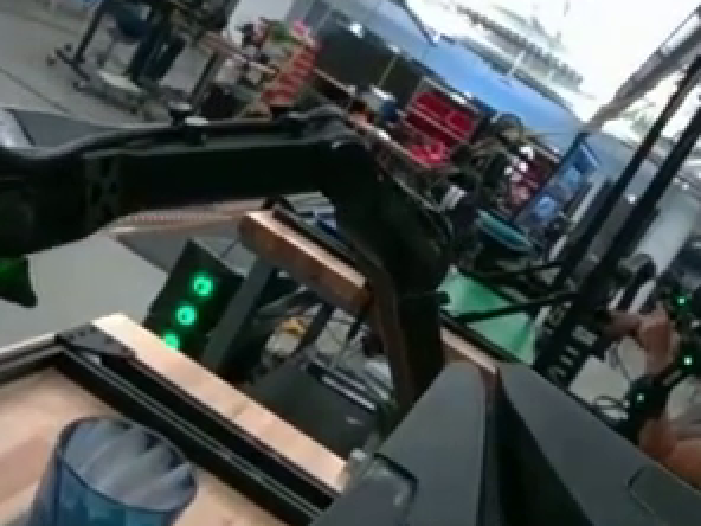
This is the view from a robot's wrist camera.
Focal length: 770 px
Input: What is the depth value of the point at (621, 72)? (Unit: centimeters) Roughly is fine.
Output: 472 cm
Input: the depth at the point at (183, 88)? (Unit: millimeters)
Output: 5464 mm
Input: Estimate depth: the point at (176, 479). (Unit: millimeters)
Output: 489 mm
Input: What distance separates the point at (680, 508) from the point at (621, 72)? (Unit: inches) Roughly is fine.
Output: 201 in
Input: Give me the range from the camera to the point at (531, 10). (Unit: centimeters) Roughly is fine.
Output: 488 cm
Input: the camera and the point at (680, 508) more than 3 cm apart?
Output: yes
